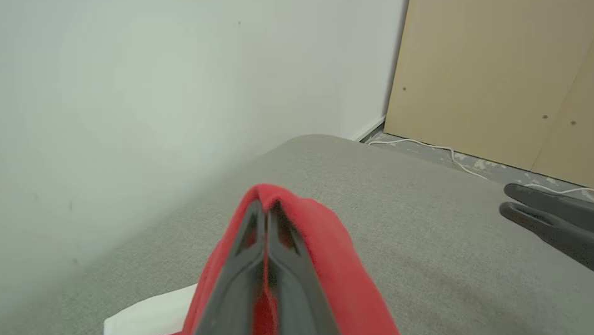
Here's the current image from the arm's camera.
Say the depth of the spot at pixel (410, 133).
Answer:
Somewhere near 139.9 cm.
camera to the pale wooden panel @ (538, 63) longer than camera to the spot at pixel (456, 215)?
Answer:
Yes
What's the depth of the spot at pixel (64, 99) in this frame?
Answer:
Maybe 35.9 cm.
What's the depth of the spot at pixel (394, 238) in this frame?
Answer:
38.5 cm or so.
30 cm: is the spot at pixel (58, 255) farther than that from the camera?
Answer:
Yes
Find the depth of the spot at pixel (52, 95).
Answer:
The camera is 34.7 cm from the spot at pixel (52, 95).
